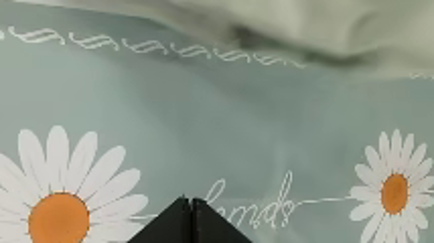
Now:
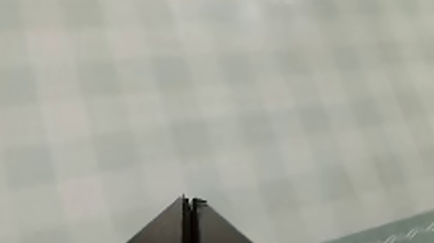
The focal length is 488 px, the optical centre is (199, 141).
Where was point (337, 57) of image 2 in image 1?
out of view
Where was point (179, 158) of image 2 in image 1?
out of view
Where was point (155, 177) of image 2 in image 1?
out of view
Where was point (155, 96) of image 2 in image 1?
out of view
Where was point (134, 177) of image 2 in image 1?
out of view
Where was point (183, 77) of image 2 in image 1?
out of view
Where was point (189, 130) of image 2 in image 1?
out of view
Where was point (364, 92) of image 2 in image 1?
out of view
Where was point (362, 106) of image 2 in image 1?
out of view
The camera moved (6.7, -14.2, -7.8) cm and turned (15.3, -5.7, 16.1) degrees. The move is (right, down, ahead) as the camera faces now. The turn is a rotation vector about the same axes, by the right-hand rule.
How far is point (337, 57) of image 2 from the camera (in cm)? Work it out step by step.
Match in image 1: out of view, so can't triangulate
Depth ≈ 61.3 cm
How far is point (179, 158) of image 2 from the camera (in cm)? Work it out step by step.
Match in image 1: out of view, so can't triangulate
Depth ≈ 48.5 cm
